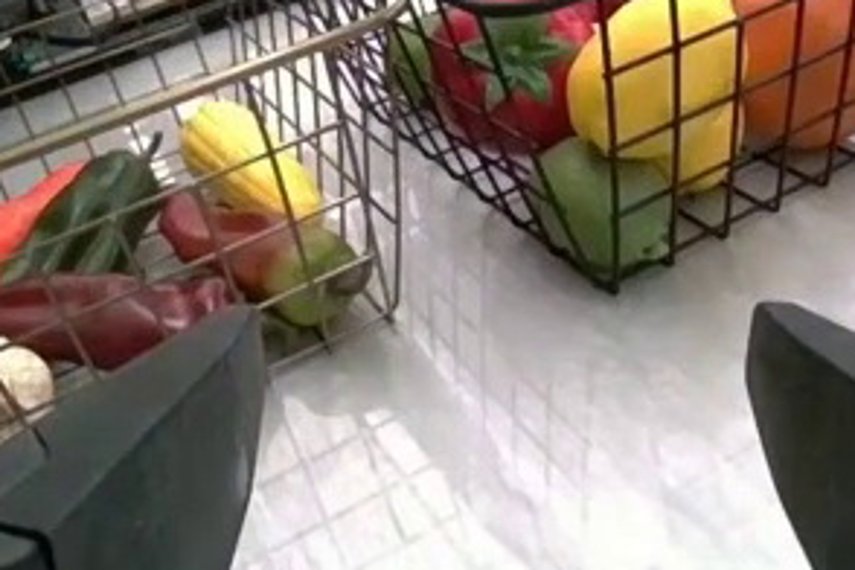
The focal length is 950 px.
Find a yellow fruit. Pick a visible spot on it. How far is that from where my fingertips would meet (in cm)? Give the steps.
Where the fingertips would meet: pixel (498, 348), depth ≈ 10.9 cm
Yellow fruit: pixel (635, 33), depth ≈ 32.8 cm
Forward = object depth - fingertip depth = 32.8 - 10.9 = 21.9 cm
Right of the fingertips ≈ 6.9 cm
Down from the fingertips ≈ -7.2 cm
Total distance = sqrt(forward^2 + right^2 + down^2) = sqrt(21.9^2 + 6.9^2 + (-7.2)^2) = 24.1 cm
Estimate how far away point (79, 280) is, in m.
0.353
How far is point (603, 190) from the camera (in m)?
0.345
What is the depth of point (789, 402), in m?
0.095
